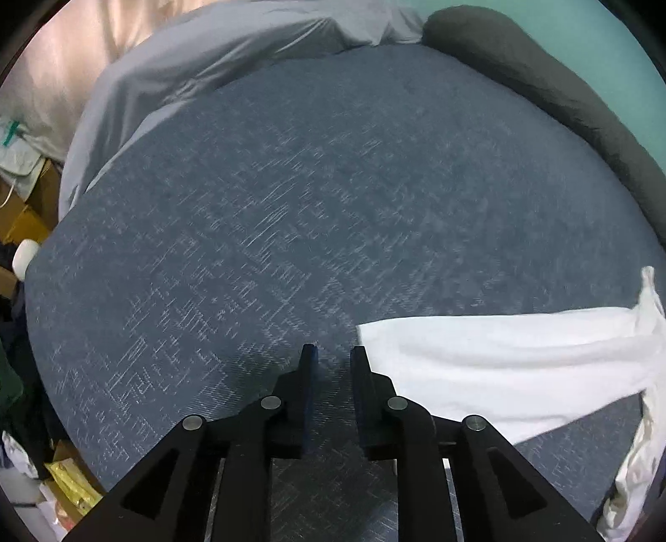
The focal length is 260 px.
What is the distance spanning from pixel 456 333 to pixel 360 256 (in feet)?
0.306

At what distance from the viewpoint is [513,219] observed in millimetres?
237

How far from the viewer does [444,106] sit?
351mm

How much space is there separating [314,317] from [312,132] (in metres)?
0.217

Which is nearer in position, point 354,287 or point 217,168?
point 354,287

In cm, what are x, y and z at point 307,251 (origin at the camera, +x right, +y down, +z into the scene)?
(-1.9, -1.5, 19.9)

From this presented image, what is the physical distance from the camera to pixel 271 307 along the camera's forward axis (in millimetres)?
174

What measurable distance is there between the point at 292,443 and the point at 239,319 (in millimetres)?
113

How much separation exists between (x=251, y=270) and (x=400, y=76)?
477 mm

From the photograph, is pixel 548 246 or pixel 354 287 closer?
pixel 354 287

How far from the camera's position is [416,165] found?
0.849 feet

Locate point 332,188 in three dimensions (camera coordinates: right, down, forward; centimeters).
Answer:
(0.0, -7.7, 23.2)

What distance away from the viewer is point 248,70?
1.162ft

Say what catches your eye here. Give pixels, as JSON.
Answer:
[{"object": "light grey duvet", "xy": [197, 68]}]

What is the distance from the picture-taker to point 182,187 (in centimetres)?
22.2

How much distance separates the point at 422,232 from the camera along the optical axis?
21.4cm

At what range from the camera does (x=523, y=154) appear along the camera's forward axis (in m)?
0.324

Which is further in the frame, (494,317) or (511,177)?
(511,177)
